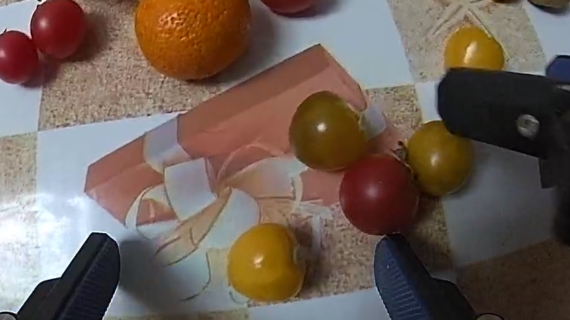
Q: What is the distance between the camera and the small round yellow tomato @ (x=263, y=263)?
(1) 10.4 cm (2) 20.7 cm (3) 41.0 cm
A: 1
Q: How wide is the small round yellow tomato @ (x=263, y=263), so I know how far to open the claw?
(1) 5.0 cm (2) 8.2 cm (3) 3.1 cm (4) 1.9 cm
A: 4
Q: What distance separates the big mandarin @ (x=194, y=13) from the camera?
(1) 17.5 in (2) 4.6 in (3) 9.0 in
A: 2
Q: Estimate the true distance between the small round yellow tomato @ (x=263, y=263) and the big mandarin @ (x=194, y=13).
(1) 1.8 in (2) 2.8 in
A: 2
